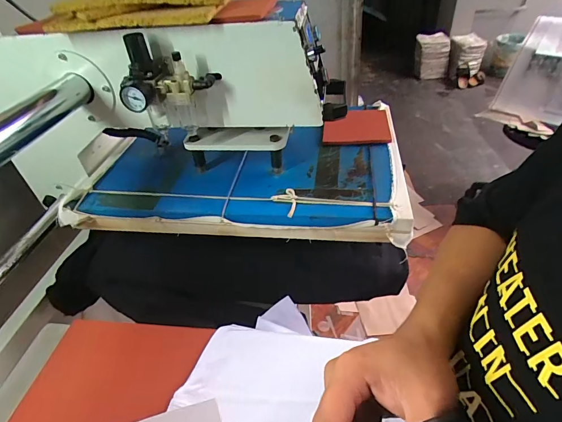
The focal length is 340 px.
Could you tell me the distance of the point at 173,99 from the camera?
1.703 ft

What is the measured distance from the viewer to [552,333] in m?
0.201

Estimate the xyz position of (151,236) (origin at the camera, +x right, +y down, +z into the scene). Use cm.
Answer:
(-23.6, 4.7, 62.3)

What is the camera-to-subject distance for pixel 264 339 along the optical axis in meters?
0.515

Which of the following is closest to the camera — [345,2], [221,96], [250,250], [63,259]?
[221,96]

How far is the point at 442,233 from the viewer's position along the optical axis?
6.083 feet

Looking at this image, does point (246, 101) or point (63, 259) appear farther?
point (63, 259)

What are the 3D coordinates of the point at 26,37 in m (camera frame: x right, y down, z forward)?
(-0.398, -0.271, 0.535)

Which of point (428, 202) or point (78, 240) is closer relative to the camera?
point (78, 240)

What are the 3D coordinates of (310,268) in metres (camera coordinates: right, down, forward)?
(0.054, 0.105, 0.625)

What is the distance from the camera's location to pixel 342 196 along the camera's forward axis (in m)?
0.577

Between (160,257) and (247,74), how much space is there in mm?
356

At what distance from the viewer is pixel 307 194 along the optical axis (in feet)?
1.910

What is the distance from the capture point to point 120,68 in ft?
1.805

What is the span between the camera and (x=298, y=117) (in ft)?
1.822

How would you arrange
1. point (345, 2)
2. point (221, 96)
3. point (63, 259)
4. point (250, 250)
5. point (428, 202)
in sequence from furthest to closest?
point (428, 202) > point (345, 2) > point (63, 259) > point (250, 250) > point (221, 96)

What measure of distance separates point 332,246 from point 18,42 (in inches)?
23.92

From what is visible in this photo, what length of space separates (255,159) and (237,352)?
0.322 m

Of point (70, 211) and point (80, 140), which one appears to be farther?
point (80, 140)

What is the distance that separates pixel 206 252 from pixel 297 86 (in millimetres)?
321

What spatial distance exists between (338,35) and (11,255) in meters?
1.372

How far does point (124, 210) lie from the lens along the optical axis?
59.5 cm

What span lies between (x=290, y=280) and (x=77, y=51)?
0.518 meters
